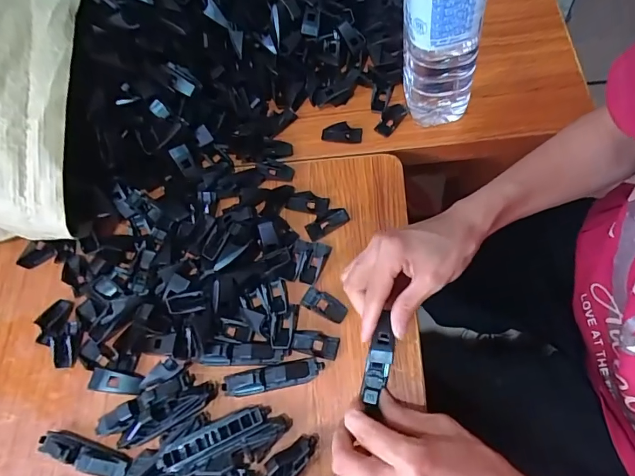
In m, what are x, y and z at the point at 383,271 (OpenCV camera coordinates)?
(0.051, 0.026, 0.311)

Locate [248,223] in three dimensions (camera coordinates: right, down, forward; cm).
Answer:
(-6.1, -1.3, 39.0)

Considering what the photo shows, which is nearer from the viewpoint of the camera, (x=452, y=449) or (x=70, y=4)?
(x=452, y=449)

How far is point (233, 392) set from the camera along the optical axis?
13.60 inches

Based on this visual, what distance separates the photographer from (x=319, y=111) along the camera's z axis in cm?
45.3

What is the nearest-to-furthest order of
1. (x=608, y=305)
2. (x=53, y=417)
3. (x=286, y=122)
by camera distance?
1. (x=608, y=305)
2. (x=53, y=417)
3. (x=286, y=122)

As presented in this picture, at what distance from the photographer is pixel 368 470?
0.860 feet

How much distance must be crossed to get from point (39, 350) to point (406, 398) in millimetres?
327

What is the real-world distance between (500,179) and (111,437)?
0.390 metres

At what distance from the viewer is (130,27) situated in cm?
42.5

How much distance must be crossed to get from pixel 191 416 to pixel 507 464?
0.797 feet

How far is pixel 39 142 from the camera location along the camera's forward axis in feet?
1.166

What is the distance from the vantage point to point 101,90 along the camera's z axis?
42.0cm

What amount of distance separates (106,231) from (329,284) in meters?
0.231

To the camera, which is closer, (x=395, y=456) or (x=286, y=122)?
(x=395, y=456)

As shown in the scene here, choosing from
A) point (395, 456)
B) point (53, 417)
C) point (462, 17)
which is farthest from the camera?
point (53, 417)

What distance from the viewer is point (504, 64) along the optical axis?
43.4cm

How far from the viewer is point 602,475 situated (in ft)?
1.190

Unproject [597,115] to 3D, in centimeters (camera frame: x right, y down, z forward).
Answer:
(25.2, -11.1, 34.4)

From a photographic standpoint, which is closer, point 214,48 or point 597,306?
point 597,306

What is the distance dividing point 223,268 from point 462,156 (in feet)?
0.879

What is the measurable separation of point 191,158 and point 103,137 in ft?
0.248

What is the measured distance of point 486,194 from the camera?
1.093 feet
